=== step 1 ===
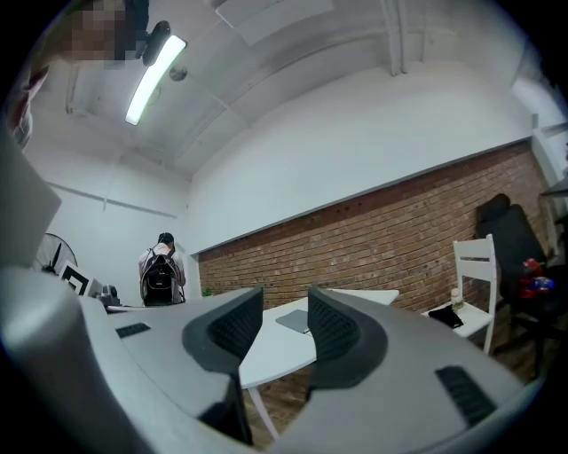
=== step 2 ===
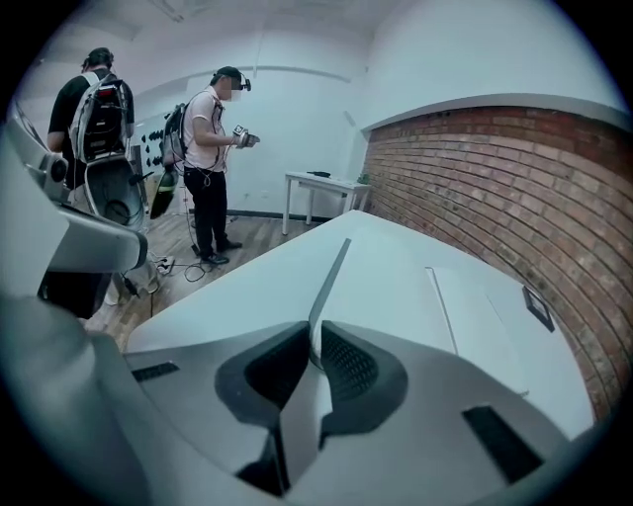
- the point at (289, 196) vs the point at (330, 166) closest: The point at (289, 196)
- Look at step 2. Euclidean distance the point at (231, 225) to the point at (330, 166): 1.6 m
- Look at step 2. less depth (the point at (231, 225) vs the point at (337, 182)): The point at (337, 182)
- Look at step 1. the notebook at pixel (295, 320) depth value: 0.6 m
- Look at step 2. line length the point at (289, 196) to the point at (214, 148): 0.9 m
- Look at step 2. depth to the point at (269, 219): 2.2 m
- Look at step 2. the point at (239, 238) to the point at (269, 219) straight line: 0.6 m
